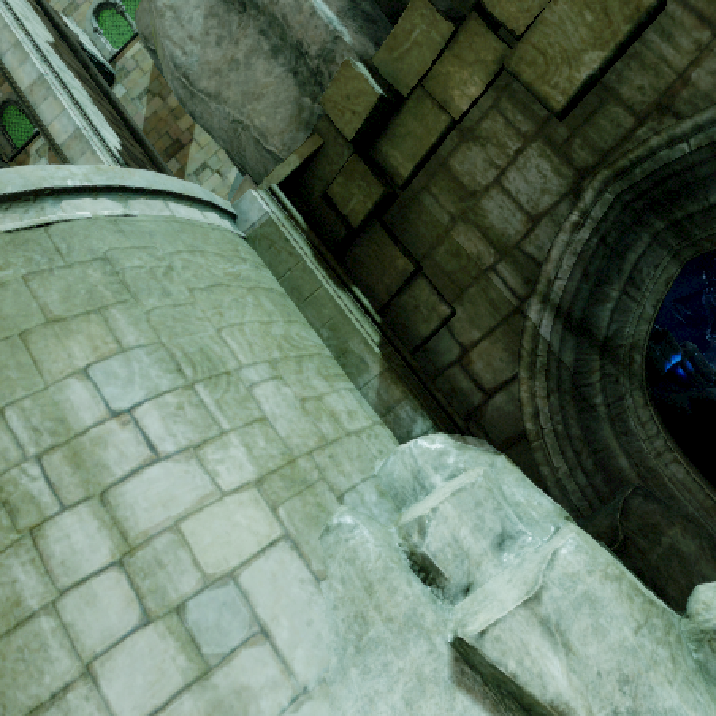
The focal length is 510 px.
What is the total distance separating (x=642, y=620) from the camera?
108 inches

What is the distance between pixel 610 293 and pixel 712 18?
2028mm

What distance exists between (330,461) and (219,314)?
4.60 feet

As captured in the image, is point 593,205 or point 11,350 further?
point 593,205

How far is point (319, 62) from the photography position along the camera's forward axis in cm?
538

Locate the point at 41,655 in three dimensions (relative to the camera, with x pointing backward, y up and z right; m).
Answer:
(-2.40, -1.48, -1.57)

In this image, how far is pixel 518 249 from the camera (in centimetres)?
471

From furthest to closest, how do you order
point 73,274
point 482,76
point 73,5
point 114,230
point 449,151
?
point 73,5 → point 449,151 → point 482,76 → point 114,230 → point 73,274

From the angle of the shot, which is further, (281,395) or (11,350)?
(281,395)

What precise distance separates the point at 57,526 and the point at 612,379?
15.3ft

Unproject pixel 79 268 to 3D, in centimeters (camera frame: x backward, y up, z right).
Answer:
(-348, 61, -191)

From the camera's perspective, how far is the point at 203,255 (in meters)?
4.19

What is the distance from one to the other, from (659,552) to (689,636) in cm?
117

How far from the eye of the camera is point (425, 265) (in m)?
5.20

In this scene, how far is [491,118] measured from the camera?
469cm

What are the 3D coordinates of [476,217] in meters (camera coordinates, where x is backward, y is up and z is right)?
(-4.88, 1.30, 1.10)

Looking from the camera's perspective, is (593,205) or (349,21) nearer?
(593,205)

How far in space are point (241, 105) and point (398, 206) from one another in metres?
2.17

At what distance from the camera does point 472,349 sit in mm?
5036

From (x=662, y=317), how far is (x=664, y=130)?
20.0 meters

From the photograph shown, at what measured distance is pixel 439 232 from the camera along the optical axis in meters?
5.08

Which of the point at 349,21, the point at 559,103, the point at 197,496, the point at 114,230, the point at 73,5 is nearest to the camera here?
the point at 197,496

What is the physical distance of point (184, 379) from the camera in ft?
10.9
